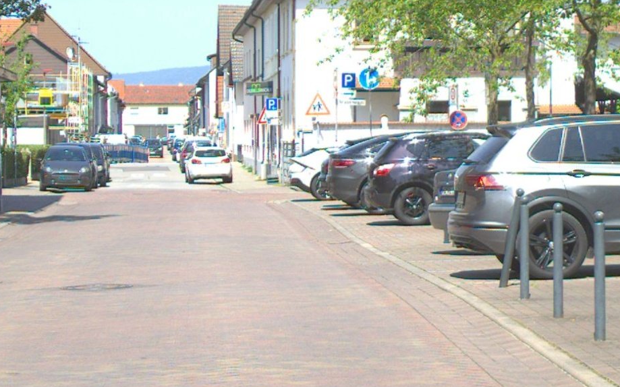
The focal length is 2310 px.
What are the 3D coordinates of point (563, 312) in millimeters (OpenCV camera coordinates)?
(2118, 991, 19415)

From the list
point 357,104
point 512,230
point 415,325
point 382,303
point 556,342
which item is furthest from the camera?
point 357,104

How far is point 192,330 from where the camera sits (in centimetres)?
1857

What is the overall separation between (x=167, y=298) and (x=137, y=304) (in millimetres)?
963

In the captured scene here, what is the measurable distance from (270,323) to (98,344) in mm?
2188

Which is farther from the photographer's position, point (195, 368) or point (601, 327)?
point (601, 327)

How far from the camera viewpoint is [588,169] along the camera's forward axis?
23.0 meters

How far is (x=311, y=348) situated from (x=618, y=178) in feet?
23.5

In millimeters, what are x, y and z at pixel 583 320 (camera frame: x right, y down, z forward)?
(2172, 1005, 18438)

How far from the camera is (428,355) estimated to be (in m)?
16.4

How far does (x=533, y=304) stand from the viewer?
65.9 feet

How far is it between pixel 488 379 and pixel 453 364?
35.2 inches

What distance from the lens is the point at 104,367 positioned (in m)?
15.9

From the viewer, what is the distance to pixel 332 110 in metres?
71.8

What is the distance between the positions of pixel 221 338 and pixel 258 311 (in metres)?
2.56

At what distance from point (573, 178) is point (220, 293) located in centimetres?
371

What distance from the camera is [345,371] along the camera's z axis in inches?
605

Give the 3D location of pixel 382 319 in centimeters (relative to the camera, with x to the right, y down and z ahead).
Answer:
(61, 105, 1937)

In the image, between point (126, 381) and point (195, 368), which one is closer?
point (126, 381)

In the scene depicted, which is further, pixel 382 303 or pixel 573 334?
pixel 382 303

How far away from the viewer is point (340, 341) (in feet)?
57.0

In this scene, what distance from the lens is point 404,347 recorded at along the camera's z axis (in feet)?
56.2

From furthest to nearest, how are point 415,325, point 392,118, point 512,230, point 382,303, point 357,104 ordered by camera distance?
point 392,118 → point 357,104 → point 512,230 → point 382,303 → point 415,325
